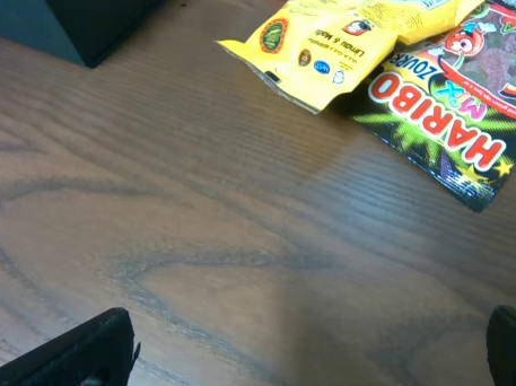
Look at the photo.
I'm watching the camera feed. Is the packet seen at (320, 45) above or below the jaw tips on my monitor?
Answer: The packet seen at (320, 45) appears above the jaw tips in the photo.
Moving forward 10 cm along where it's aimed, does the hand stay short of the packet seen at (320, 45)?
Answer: yes
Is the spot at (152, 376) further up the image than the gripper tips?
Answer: No.
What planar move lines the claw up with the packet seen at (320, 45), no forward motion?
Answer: 0.8 cm to the right and 6.5 cm up, then it's aligned.
